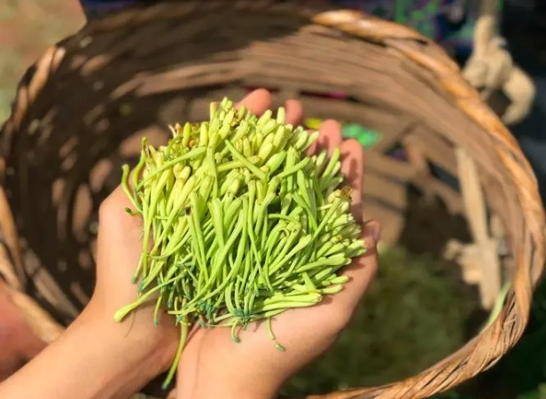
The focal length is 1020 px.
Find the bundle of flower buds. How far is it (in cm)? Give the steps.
Location: (239, 222)
Edge pixels: (138, 264), (348, 187)
Span in pixels = √((348 - 138)² + (264 - 187)²) = 224 px
Real span ≈ 13.0 cm
Depth = focal length · real span / span in pixels = 1020 · 13.0 / 224 = 59.2 cm
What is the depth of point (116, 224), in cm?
59.7
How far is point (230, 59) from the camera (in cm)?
81.5
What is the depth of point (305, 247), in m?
0.591
